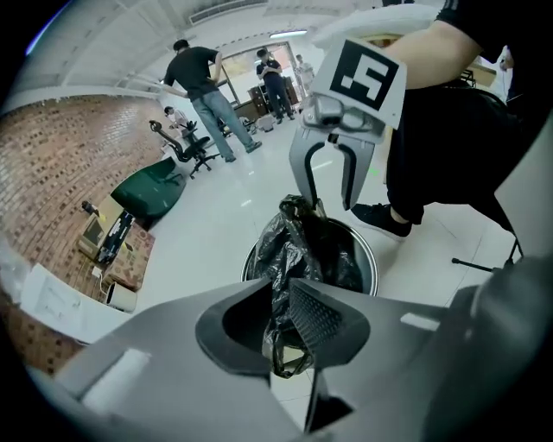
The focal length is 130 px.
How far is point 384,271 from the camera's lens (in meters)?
0.385

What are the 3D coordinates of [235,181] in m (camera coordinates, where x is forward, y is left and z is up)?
(1.244, 0.424, 0.341)

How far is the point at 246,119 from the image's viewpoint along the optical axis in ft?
9.166

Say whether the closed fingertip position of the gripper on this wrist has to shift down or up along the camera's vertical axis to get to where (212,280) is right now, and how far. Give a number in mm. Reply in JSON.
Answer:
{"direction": "down", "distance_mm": 290}

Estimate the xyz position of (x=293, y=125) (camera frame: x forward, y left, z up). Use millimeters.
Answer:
(2026, -269, 1595)

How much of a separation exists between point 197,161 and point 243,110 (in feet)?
7.153

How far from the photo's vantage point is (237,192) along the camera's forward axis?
1.094 meters

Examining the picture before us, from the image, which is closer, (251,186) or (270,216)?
(270,216)

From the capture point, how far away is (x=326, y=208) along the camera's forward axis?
0.671 meters

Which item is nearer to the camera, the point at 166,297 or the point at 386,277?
the point at 386,277

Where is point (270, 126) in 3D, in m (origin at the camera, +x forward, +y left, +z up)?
(2.219, 0.154, 1.721)

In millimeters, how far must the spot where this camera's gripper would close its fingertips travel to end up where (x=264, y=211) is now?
710

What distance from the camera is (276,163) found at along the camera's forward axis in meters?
1.203

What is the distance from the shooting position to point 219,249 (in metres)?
0.734

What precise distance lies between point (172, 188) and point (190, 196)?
16.03 inches

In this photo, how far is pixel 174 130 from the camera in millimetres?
2771

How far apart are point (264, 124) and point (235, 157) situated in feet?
3.482

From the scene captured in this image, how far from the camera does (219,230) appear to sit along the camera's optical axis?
84.0cm

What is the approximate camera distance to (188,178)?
2076mm

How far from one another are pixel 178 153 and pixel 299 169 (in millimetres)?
2375

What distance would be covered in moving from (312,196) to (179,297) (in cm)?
91.0

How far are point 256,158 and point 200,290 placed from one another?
1413 mm

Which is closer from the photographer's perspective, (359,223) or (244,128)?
(359,223)

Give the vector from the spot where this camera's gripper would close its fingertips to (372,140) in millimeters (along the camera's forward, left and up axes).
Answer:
(8, -100, 140)

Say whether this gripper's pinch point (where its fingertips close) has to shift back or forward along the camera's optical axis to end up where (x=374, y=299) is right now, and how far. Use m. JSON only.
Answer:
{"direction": "back", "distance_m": 0.052}

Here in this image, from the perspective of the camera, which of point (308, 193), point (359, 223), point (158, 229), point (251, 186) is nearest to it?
point (308, 193)

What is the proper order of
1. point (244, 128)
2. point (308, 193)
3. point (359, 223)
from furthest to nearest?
point (244, 128), point (359, 223), point (308, 193)
